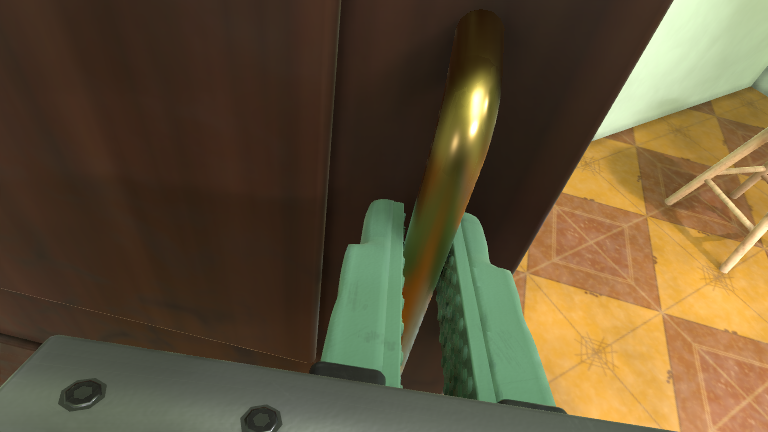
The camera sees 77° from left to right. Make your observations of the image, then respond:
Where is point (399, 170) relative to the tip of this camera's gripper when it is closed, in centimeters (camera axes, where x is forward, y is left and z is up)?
(0.6, 0.6, 2.0)

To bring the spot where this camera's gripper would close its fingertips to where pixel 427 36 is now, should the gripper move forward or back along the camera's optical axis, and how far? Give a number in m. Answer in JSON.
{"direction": "back", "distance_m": 0.028}

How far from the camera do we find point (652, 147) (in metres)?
2.020

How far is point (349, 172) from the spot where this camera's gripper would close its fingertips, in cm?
3.2

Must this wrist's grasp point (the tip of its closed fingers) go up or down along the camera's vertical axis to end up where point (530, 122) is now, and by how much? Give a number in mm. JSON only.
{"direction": "up", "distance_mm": 32}

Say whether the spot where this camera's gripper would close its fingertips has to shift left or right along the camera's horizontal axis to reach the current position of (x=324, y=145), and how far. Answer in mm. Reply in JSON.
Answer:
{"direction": "left", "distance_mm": 30}

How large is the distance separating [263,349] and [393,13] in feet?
0.650

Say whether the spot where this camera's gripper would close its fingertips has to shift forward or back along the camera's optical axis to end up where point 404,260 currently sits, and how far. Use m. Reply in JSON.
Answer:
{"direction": "back", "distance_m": 0.031}

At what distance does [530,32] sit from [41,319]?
33.1 centimetres

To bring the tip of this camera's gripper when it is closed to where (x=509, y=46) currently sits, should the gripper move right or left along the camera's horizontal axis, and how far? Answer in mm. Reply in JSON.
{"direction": "right", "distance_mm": 20}

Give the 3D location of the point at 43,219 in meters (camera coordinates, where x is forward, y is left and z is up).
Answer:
(0.209, 0.147, -0.002)

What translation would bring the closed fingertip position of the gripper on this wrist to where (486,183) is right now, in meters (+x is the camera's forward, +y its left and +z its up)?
(0.003, -0.022, 0.016)

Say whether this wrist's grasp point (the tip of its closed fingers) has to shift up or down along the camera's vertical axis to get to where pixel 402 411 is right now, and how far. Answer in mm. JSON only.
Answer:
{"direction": "down", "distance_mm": 19}

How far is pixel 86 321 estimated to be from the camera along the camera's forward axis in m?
0.294

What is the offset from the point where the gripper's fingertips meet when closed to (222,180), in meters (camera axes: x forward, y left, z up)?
(0.017, 0.067, 0.018)

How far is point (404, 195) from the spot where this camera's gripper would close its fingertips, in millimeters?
19

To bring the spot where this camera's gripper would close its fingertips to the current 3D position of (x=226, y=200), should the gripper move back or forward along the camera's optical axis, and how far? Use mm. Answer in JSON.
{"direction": "forward", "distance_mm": 24}

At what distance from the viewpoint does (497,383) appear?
8.6 cm

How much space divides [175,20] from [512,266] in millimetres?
136

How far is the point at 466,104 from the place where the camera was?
96 millimetres
